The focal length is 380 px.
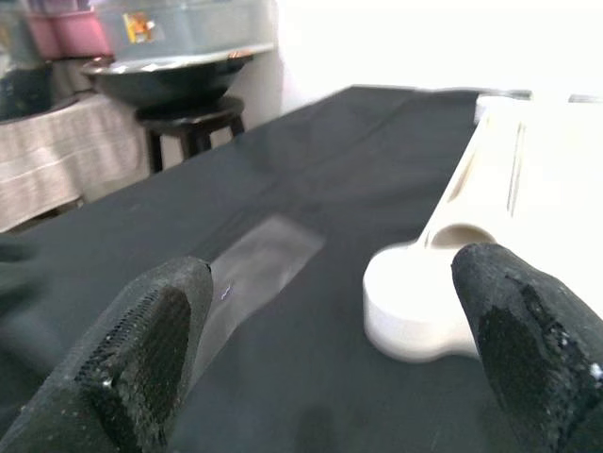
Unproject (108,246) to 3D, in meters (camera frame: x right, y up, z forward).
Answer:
(-0.159, -0.020, 0.313)

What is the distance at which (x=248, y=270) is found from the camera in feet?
0.894

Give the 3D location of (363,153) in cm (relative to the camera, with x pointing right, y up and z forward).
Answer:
(7.7, 8.6, 48.2)

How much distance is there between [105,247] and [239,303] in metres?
0.144

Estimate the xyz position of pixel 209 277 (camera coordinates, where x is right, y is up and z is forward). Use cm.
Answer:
(-2.4, -1.5, 10.0)

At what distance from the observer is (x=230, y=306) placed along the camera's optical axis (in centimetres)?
24.1

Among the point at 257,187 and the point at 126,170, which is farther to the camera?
the point at 126,170

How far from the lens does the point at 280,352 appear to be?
20.8cm

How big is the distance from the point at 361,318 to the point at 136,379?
178mm

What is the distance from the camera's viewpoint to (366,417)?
0.176 meters

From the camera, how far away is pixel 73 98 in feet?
2.982

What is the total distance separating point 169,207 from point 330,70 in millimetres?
646

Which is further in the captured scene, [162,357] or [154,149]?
[154,149]

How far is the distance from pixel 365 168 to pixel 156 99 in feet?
1.794

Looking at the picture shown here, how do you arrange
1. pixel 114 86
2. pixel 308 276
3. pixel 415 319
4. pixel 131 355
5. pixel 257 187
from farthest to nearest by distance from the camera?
pixel 114 86 > pixel 257 187 > pixel 308 276 > pixel 415 319 > pixel 131 355

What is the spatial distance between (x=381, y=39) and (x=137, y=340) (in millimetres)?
865

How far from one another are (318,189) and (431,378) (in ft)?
0.776

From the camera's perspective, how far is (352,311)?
0.760 feet

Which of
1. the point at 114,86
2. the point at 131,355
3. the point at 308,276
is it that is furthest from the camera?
the point at 114,86

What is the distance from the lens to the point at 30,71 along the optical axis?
2.677 ft

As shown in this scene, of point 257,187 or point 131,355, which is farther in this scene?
point 257,187

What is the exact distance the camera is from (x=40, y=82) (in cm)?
83.2

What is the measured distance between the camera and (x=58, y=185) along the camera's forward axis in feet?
2.843
